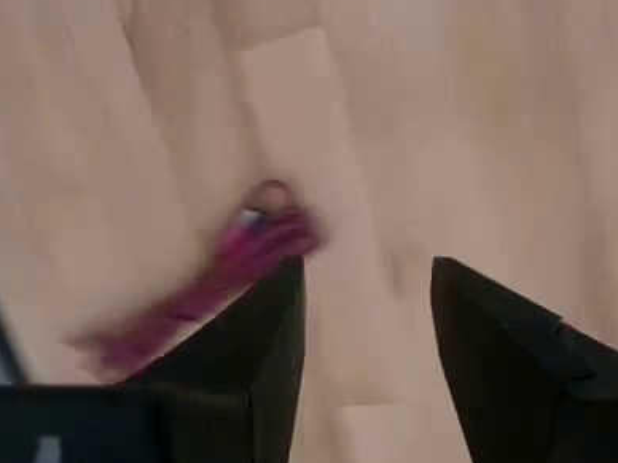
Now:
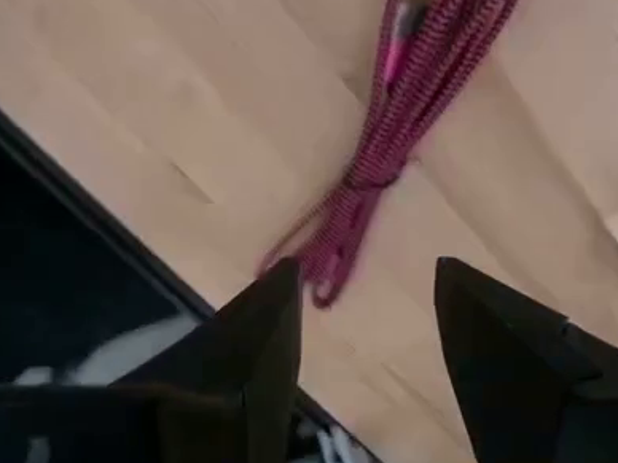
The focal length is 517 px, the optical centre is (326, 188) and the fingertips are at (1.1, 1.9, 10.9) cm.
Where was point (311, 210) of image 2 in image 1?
[132, 317]
